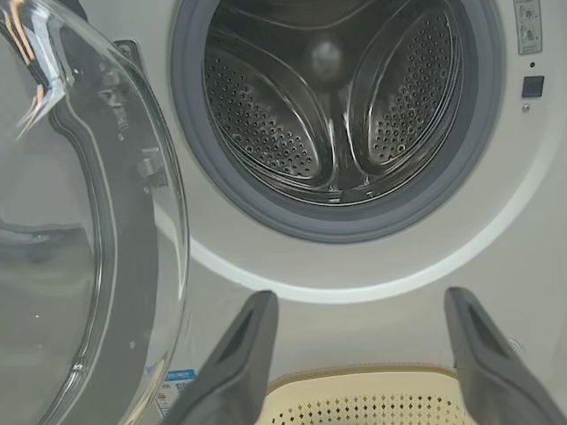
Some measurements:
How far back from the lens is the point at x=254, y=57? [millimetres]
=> 812
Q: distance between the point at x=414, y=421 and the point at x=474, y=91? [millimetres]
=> 429
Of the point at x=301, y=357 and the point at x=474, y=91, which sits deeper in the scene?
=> point at x=301, y=357
